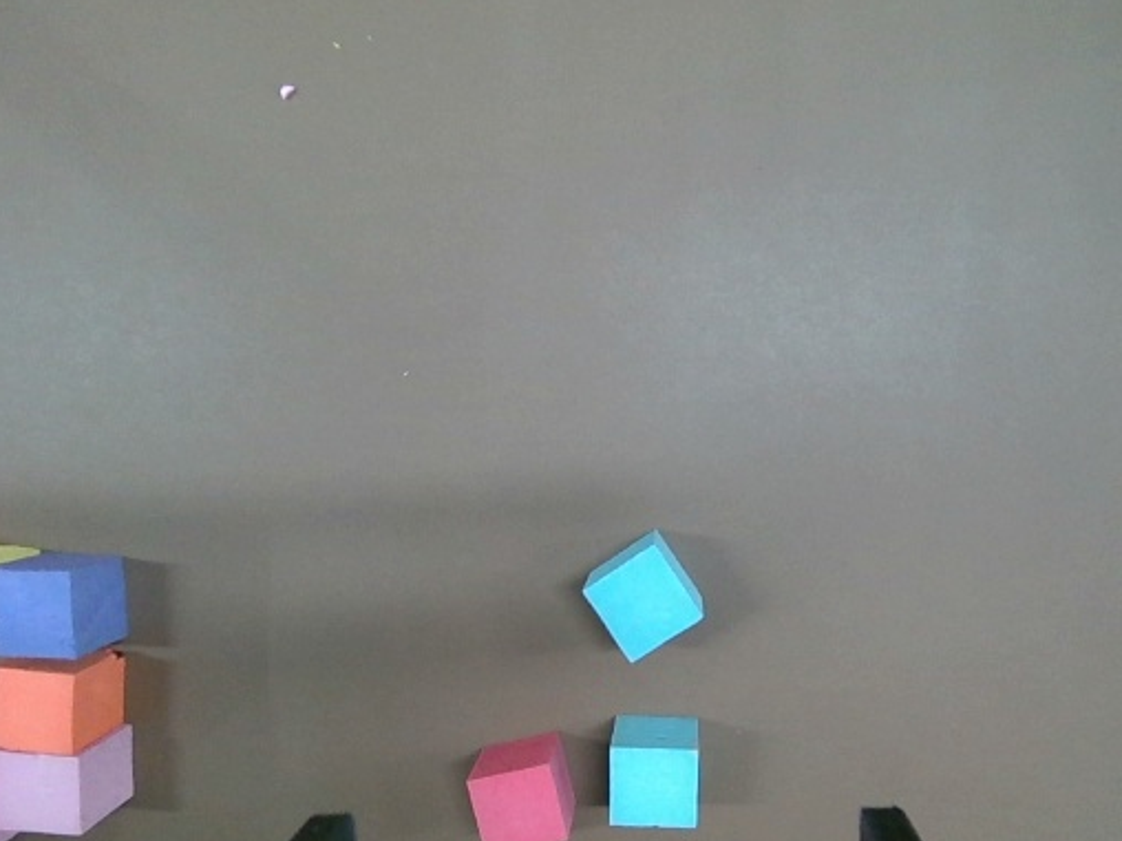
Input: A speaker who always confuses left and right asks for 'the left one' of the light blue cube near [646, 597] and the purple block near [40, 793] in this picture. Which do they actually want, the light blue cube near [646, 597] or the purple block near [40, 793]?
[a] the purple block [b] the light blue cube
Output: [b] the light blue cube
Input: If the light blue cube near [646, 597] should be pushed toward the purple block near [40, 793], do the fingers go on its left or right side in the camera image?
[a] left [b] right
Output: [b] right
